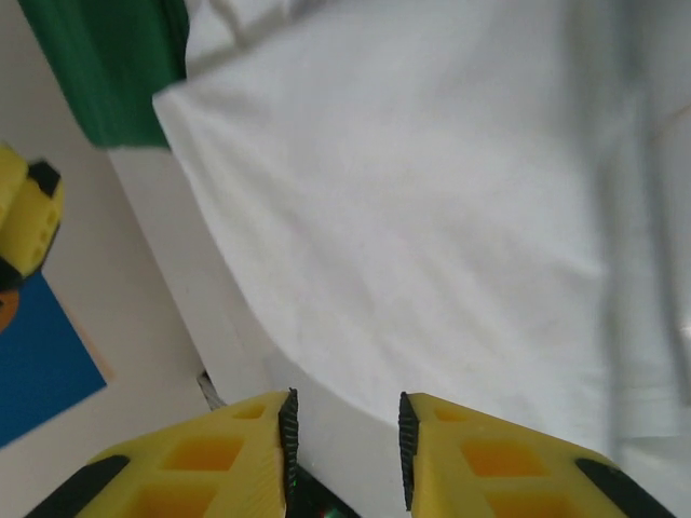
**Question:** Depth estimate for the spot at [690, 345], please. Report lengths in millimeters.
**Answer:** 138 millimeters

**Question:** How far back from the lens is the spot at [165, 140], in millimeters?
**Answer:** 328 millimeters

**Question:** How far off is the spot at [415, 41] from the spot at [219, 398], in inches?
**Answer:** 26.7 inches

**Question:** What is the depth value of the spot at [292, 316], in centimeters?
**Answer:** 28.9 centimeters

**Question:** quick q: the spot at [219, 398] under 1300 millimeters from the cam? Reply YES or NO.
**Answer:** YES

